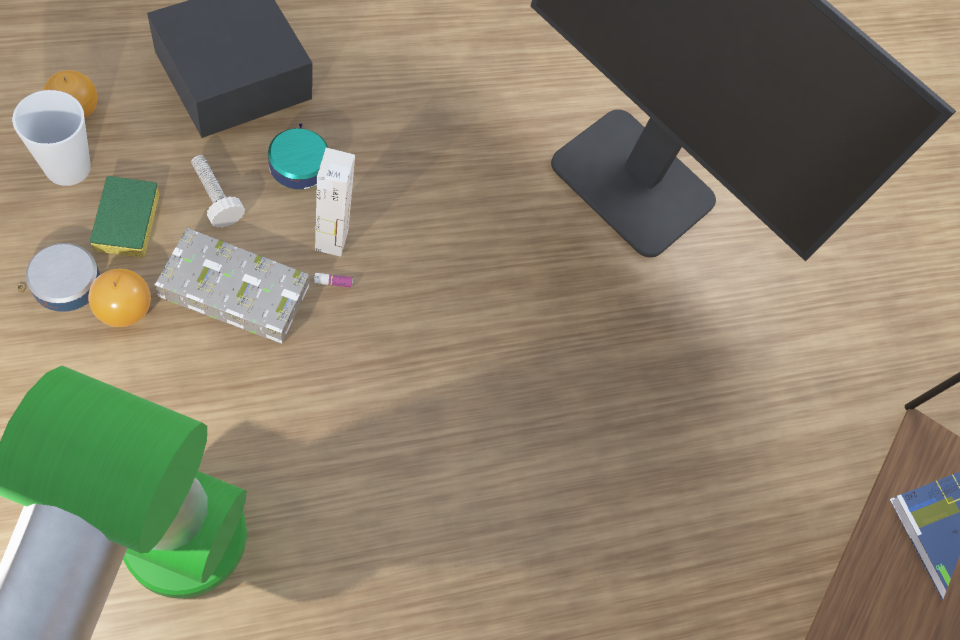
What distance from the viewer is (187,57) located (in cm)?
133.7

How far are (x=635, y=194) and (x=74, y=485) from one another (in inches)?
38.22

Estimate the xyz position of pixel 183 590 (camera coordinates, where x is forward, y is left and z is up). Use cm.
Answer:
(110.1, 33.4, -30.5)

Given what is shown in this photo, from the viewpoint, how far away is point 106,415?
71.5 centimetres

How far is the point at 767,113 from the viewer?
1189 mm

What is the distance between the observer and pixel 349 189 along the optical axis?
1230 mm

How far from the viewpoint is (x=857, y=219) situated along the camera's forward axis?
4.985 ft

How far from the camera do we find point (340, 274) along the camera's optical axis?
4.376ft

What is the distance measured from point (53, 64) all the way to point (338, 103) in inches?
15.94

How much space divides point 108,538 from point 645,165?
96.6 cm

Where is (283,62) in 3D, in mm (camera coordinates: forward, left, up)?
(1360, 273, 358)

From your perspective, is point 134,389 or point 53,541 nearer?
point 53,541

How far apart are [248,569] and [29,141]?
59.3cm

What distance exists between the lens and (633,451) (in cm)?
129.8

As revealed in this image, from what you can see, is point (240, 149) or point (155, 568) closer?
point (155, 568)

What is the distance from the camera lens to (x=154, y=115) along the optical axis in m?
1.388

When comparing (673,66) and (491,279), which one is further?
(491,279)
